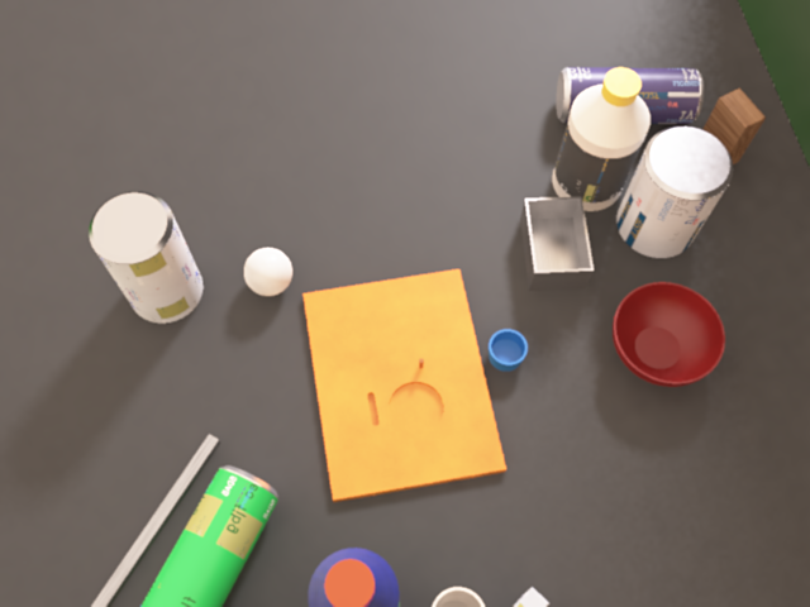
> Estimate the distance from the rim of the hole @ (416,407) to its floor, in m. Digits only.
0.004
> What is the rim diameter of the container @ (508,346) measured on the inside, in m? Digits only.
0.029
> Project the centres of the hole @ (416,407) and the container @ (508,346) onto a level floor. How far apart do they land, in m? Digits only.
0.094
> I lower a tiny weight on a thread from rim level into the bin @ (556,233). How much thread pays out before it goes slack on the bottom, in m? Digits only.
0.035
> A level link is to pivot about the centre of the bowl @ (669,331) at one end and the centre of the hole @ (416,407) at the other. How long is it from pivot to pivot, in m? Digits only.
0.222
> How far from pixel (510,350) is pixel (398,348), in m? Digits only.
0.099
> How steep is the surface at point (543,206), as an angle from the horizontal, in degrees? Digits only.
89
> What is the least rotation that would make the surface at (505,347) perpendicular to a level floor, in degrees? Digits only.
89
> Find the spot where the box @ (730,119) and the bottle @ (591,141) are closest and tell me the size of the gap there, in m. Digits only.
0.086
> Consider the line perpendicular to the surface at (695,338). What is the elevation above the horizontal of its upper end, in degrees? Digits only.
50
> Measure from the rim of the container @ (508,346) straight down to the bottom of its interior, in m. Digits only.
0.015
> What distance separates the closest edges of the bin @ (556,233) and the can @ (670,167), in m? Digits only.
0.038
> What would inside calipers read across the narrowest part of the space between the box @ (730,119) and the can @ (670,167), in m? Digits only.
0.057
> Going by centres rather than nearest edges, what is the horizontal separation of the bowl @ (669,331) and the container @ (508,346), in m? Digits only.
0.135
